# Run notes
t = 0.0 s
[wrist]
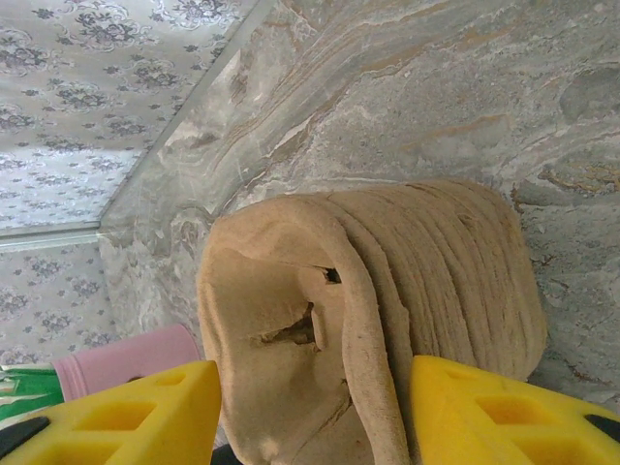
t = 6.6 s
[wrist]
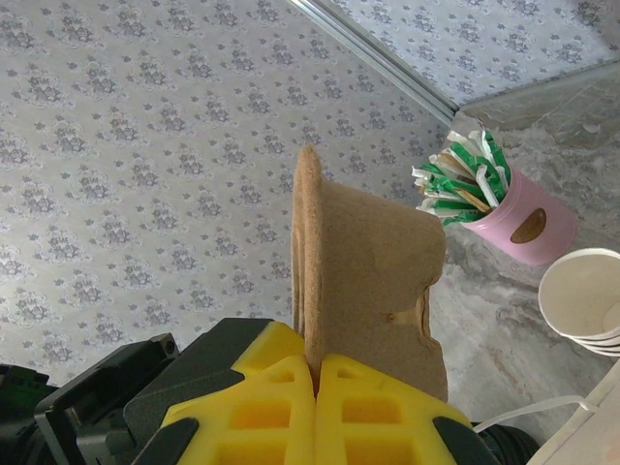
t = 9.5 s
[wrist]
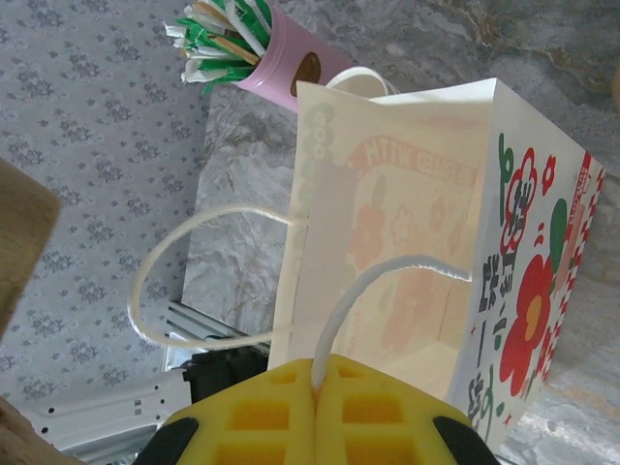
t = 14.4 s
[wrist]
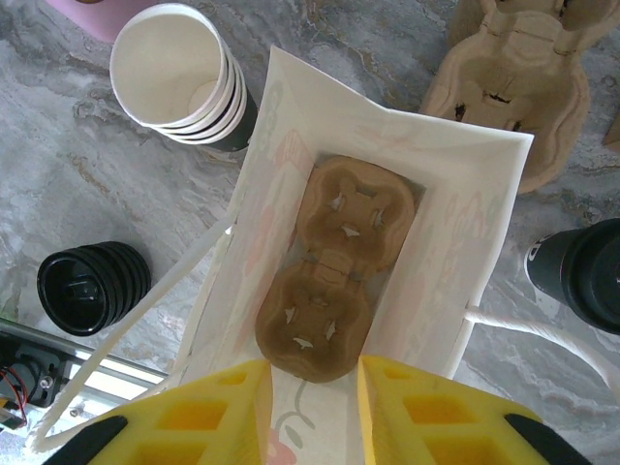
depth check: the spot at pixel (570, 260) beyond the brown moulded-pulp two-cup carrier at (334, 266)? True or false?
False
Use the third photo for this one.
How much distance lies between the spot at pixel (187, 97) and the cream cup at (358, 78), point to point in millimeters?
My estimate is 575mm.
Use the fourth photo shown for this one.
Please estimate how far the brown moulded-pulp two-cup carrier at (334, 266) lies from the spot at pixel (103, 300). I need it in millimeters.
It comes to 240mm.
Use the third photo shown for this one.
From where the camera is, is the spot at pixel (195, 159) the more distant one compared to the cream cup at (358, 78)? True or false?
True
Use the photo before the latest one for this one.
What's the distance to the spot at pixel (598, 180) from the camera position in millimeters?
It's 319mm away.
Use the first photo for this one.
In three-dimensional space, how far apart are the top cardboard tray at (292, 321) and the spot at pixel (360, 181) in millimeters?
133mm or so.
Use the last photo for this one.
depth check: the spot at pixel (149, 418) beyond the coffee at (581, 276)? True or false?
False
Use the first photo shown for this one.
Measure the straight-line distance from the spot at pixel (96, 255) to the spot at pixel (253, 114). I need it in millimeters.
Estimated: 676mm.
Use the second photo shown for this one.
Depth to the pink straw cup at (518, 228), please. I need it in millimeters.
I'd estimate 508mm.
